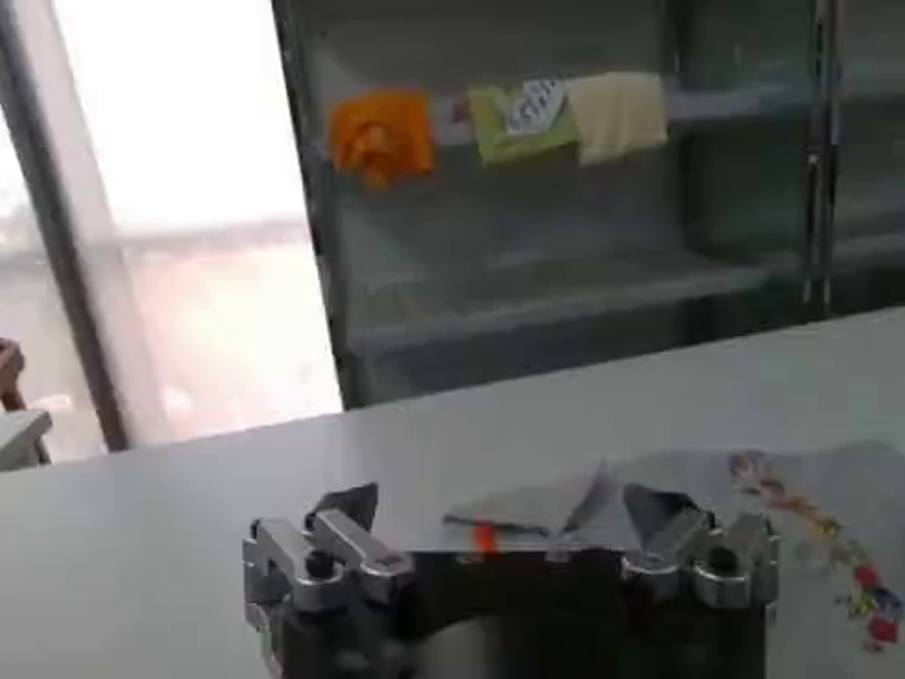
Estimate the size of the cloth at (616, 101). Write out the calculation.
Physical size: about 15.5 cm
Edges: (612, 72), (625, 154)
Size in the image = sqrt((625 - 612)^2 + (154 - 72)^2) = 83 px
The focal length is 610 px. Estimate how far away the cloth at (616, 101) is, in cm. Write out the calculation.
Distance = focal length * physical size / size in the image = 610 * 15.5 / 83 = 113.9 cm
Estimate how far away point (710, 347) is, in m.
0.703
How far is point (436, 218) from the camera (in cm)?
151.7
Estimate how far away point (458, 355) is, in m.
1.586
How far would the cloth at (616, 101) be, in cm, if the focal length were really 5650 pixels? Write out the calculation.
Distance = focal length * physical size / size in the image = 5650 * 15.5 / 83 = 1055.1 cm
